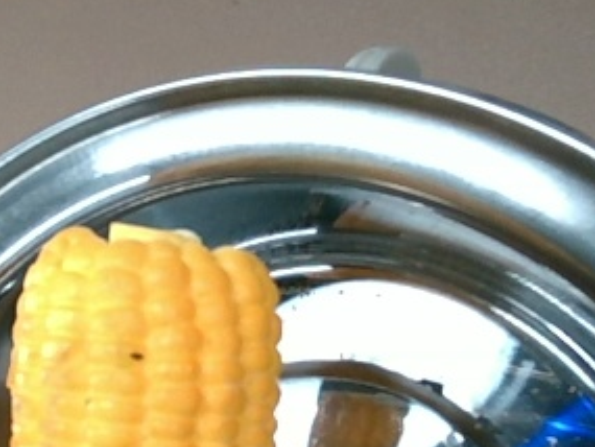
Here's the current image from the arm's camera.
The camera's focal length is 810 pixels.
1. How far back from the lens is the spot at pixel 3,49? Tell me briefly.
That's 14.3 inches.
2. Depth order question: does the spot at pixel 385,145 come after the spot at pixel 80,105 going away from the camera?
No
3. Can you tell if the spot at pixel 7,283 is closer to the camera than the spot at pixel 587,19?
Yes
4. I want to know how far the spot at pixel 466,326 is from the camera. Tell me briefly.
Depth: 8.1 inches.
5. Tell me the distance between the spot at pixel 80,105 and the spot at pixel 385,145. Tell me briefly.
The distance is about 8.3 inches.
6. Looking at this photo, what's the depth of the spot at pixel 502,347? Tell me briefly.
The camera is 8.0 inches from the spot at pixel 502,347.
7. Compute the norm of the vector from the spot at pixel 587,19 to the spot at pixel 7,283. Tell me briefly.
That's roughly 8.4 inches.
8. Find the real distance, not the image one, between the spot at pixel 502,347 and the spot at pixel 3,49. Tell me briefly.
10.5 inches
